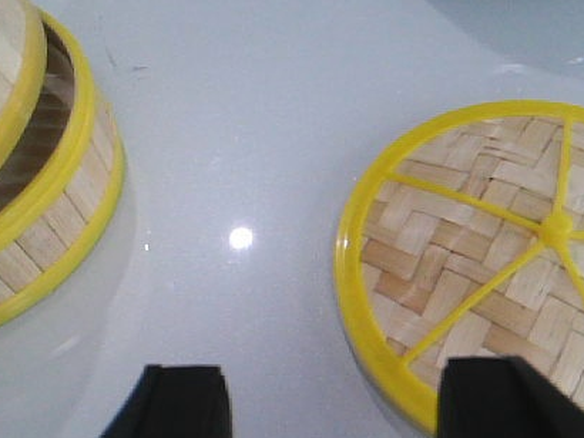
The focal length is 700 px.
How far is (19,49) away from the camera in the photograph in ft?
1.09

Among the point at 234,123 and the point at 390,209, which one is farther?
the point at 234,123

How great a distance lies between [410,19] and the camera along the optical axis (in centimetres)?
49.9

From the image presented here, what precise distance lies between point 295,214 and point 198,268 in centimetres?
6.5

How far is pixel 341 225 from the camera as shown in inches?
15.33

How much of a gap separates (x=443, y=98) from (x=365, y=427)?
22.3cm

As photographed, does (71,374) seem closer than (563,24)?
Yes

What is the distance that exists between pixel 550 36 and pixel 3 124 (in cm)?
35.4

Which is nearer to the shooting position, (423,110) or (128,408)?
(128,408)

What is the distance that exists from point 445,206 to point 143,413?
0.974ft

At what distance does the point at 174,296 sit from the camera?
39.5 centimetres

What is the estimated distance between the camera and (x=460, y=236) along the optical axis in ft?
1.18

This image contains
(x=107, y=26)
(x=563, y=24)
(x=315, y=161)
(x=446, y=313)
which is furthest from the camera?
(x=107, y=26)

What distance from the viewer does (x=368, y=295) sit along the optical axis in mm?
360

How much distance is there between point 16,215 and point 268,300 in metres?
0.14

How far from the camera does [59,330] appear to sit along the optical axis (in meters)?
0.39

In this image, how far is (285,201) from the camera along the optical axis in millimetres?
425

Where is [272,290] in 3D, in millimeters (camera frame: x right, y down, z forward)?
(-11, 40, 392)

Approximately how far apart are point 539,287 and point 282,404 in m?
0.14

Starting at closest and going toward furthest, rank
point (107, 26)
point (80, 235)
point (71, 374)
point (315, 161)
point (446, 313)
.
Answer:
point (446, 313) < point (71, 374) < point (80, 235) < point (315, 161) < point (107, 26)

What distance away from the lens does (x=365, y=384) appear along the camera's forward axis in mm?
358

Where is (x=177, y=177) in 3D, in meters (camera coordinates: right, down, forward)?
(-0.071, -0.026, 0.441)

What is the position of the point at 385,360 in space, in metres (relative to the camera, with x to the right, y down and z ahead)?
(0.045, 0.069, 0.340)
